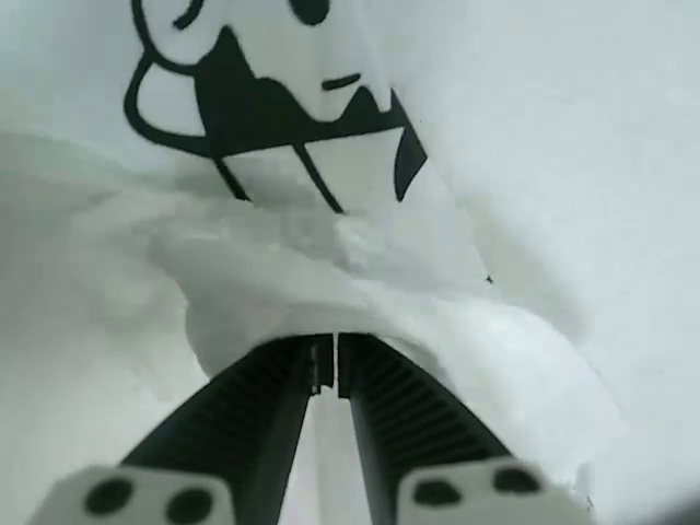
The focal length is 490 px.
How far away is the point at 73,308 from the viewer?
0.135 m

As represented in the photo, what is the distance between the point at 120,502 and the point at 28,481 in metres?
0.107

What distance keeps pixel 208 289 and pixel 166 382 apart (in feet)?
0.103

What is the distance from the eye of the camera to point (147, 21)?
0.120 meters

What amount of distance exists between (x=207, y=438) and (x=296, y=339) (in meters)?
0.040

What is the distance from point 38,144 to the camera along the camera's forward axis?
124 millimetres

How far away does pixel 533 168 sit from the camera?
140 millimetres

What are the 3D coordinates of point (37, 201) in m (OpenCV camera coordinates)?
(-0.084, -0.016, 0.128)

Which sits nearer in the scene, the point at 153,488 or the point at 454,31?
the point at 153,488

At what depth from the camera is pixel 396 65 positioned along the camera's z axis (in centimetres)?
12.9

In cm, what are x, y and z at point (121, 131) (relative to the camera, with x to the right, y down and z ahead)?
(-6.1, -3.3, 12.6)

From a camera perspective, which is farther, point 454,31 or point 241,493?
point 454,31

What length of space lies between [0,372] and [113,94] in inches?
3.31

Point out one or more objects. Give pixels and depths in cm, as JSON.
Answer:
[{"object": "white shirt", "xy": [329, 230], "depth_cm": 13.3}]

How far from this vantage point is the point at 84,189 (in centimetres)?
12.8

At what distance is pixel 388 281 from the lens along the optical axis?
0.139 meters

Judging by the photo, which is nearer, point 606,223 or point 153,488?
point 153,488

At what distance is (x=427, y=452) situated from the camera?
3.38 inches
